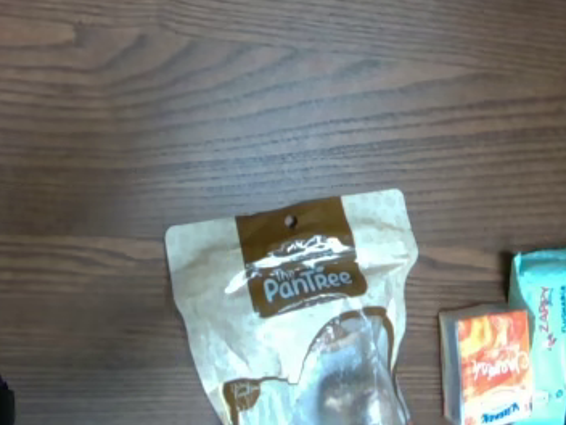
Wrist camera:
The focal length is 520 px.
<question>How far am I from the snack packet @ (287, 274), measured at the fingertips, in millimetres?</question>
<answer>Roughly 214 mm.</answer>
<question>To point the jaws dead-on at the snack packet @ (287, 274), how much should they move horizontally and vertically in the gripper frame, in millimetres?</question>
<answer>It's 5 mm to the right and 94 mm down in the gripper's frame.</answer>
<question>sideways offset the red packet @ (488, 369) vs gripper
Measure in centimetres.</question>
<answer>Roughly 13.4 cm to the right.</answer>
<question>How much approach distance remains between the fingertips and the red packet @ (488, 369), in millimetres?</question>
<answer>Something like 186 mm.</answer>
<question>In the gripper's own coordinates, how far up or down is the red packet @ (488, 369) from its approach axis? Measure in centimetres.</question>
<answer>The TCP, moving up or down in the gripper's own frame to center on the red packet @ (488, 369), needs to go 16.3 cm down.</answer>
